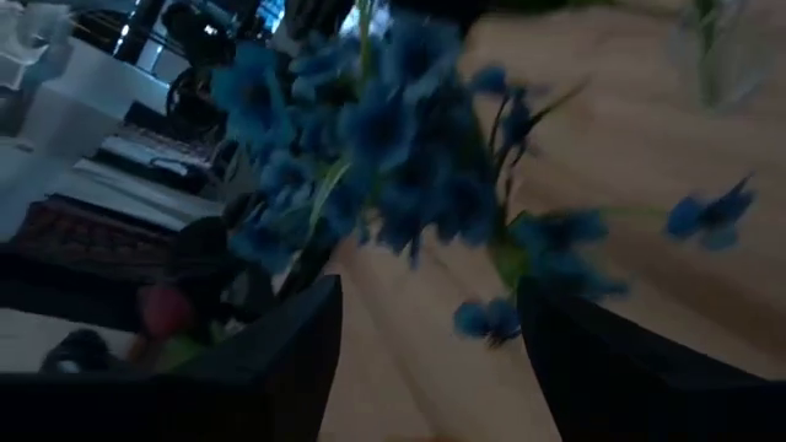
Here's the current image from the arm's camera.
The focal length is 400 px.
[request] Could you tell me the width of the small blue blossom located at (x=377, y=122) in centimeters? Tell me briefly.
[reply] 3.0 centimetres
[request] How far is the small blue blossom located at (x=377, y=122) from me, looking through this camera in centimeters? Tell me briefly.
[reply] It's about 16.1 centimetres away.
